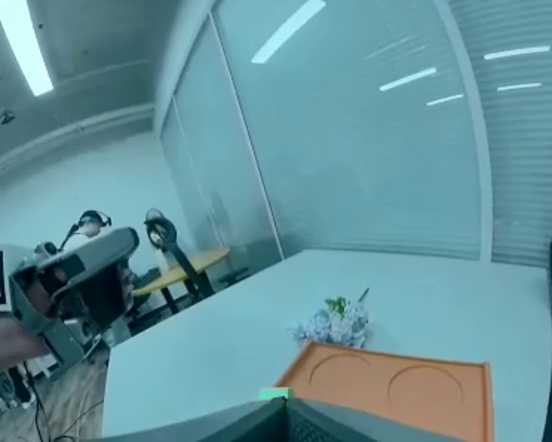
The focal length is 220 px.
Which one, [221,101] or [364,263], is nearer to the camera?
[364,263]

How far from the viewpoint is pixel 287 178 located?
1277 mm

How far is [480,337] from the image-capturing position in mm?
267

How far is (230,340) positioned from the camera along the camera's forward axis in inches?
19.57

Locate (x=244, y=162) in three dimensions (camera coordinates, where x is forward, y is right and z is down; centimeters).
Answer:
(159.5, -21.9, -41.0)

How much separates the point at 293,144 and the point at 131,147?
318.9 centimetres

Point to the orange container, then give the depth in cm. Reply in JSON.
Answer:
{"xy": [401, 387], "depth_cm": 17.3}

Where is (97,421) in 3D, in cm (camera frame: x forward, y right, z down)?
(107.5, -156.1, 153.1)

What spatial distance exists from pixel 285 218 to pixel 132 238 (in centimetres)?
119.6

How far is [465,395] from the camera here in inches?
5.22

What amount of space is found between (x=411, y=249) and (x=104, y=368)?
126.43 inches

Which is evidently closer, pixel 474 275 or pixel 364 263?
pixel 474 275

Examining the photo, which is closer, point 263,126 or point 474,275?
point 474,275

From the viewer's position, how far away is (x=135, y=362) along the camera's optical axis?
1.621 ft

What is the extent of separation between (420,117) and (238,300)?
0.863 meters

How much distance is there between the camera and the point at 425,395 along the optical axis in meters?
0.153

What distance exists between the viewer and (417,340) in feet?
1.041

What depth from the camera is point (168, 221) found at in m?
1.106
